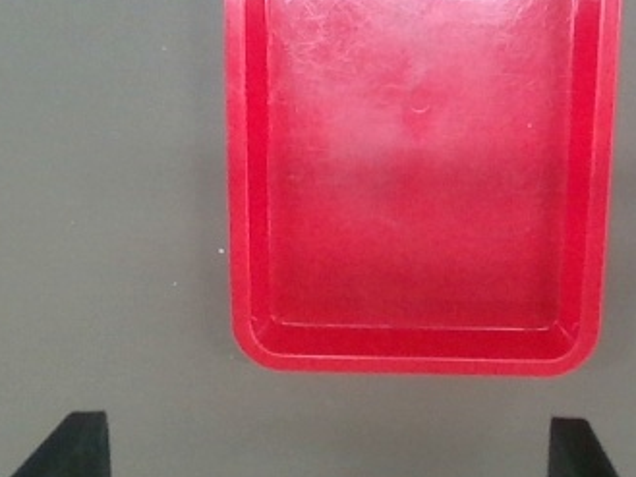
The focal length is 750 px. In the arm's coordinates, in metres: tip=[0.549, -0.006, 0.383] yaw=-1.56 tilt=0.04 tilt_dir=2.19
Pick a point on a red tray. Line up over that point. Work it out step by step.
Red tray: pixel (422, 43)
Where the gripper would land: (383, 169)
Error right in the image ≈ 0.028 m
Error up in the image ≈ 0.091 m
Image right, in the arm's axes = (cos(yaw), sin(yaw)) = (cos(-1.56), sin(-1.56)) = (0.011, -1.000)
Image up, in the arm's axes = (-sin(yaw), cos(yaw)) = (1.000, 0.011)
Move = error right · image right + error up · image up = 0.028 · (0.011, -1.000) + 0.091 · (1.000, 0.011) = (0.091, -0.027) m
Target = tip + move = (0.549, -0.006) + (0.091, -0.027) = (0.640, -0.033) m
Length of the move = √(0.091² + (-0.027)²) = 0.095 m
Already lined up (within 0.02 m)? 0.095 ≥ 0.02, so no
